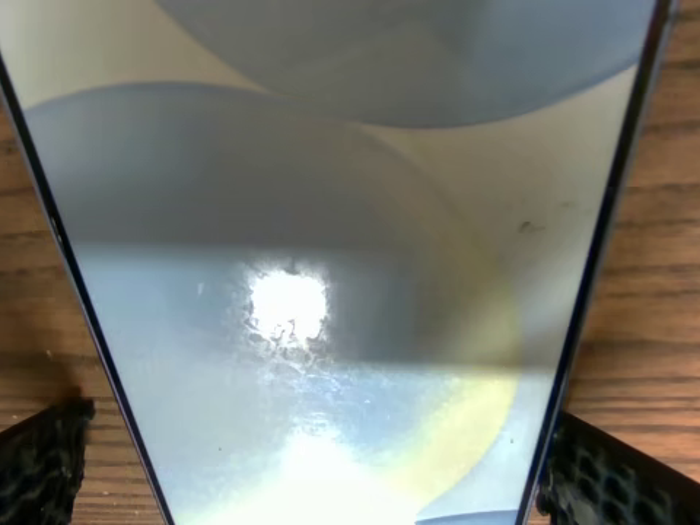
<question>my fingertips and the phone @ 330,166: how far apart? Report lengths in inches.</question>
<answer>2.2in.</answer>
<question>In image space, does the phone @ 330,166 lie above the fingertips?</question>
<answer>Yes.</answer>
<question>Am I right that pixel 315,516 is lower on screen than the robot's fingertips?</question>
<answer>Yes.</answer>
